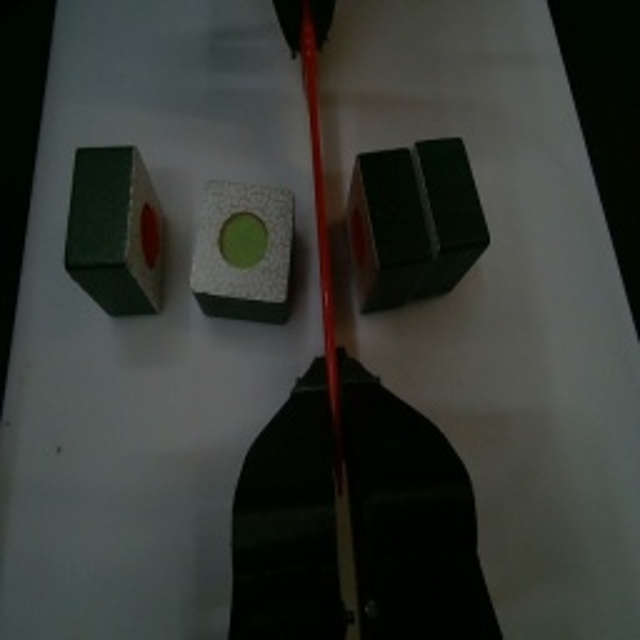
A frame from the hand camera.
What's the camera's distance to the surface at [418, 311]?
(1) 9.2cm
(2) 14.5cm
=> 2
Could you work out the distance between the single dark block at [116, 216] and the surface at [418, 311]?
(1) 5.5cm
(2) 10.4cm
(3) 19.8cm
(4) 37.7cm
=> 2
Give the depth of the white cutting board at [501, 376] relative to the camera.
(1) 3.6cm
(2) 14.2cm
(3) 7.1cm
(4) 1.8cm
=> 2
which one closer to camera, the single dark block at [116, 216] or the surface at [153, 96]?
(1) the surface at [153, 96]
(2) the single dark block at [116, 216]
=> 2
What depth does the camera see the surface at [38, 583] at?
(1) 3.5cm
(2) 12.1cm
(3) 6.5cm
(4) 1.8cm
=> 2
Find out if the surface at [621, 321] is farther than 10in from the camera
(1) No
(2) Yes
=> 1
